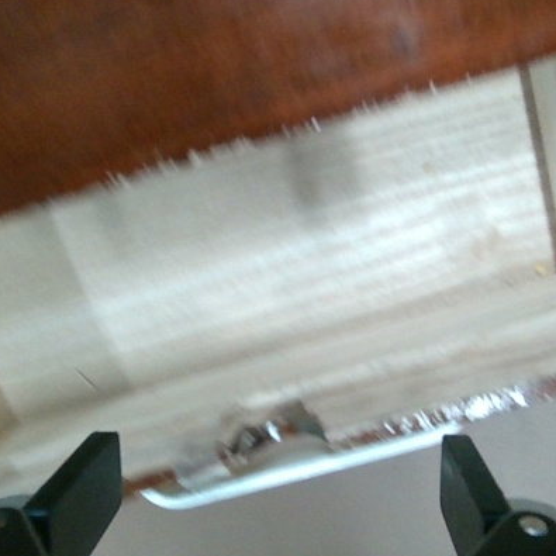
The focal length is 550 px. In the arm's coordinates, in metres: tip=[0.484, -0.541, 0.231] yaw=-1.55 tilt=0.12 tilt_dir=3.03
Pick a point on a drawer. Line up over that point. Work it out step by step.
Drawer: pixel (283, 292)
Where the gripper would land: (299, 328)
Offset right in the picture ≈ -0.008 m
Offset up in the picture ≈ 0.019 m
Picture right, in the arm's axes = (cos(yaw), sin(yaw)) = (cos(-1.55), sin(-1.55)) = (0.021, -1.000)
Picture up, in the arm's axes = (-sin(yaw), cos(yaw)) = (1.000, 0.021)
Move = offset right × picture right + offset up × picture up = -0.008 × (0.021, -1.000) + 0.019 × (1.000, 0.021) = (0.019, 0.008) m
Goal = tip + move = (0.484, -0.541) + (0.019, 0.008) = (0.503, -0.533) m
Length of the move = √(0.019² + 0.008²) = 0.021 m
Lined up before moving (within 0.02 m)? 0.021 ≥ 0.02, so no
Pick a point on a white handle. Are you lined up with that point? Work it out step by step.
White handle: pixel (283, 465)
Where the gripper would land: (299, 328)
Offset right in the picture ≈ -0.005 m
Offset up in the picture ≈ -0.040 m
Picture right, in the arm's axes = (cos(yaw), sin(yaw)) = (cos(-1.55), sin(-1.55)) = (0.021, -1.000)
Picture up, in the arm's axes = (-sin(yaw), cos(yaw)) = (1.000, 0.021)
Move = offset right × picture right + offset up × picture up = -0.005 × (0.021, -1.000) + (-0.040) × (1.000, 0.021) = (-0.040, 0.004) m
Goal = tip + move = (0.484, -0.541) + (-0.040, 0.004) = (0.444, -0.537) m
Length of the move = √((-0.040)² + 0.004²) = 0.040 m
Lined up (within 0.02 m)? 0.040 ≥ 0.02, so no
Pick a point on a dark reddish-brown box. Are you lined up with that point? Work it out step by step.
Dark reddish-brown box: pixel (213, 38)
Where the gripper would land: (299, 328)
Offset right in the picture ≈ -0.018 m
Offset up in the picture ≈ 0.125 m
Picture right, in the arm's axes = (cos(yaw), sin(yaw)) = (cos(-1.55), sin(-1.55)) = (0.021, -1.000)
Picture up, in the arm's axes = (-sin(yaw), cos(yaw)) = (1.000, 0.021)
Move = offset right × picture right + offset up × picture up = -0.018 × (0.021, -1.000) + 0.125 × (1.000, 0.021) = (0.125, 0.021) m
Goal = tip + move = (0.484, -0.541) + (0.125, 0.021) = (0.609, -0.520) m
Length of the move = √(0.125² + 0.021²) = 0.127 m
Lined up (within 0.02 m)? 0.127 ≥ 0.02, so no
